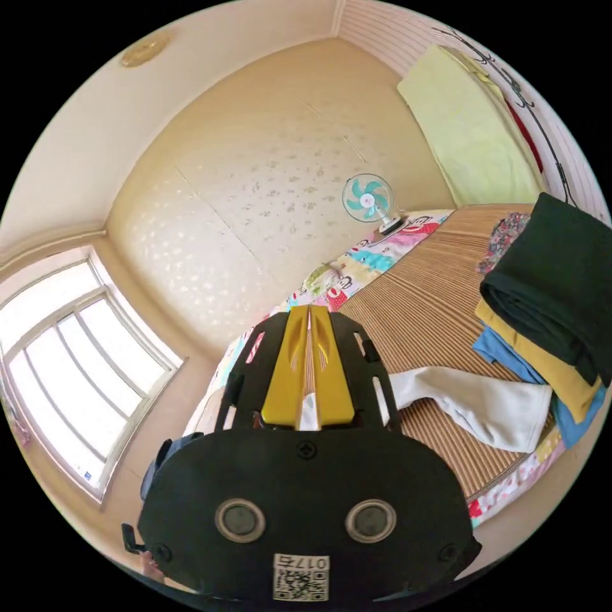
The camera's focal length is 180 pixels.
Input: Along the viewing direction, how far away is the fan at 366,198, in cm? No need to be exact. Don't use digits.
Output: One hundred twenty-nine centimetres.
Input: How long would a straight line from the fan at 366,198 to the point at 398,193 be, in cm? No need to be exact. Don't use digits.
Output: Fifty-eight centimetres.
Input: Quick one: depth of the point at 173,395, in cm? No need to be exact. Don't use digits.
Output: One hundred sixty centimetres.
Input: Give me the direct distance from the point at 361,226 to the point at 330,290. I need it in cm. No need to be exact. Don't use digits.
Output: Eighty-six centimetres.
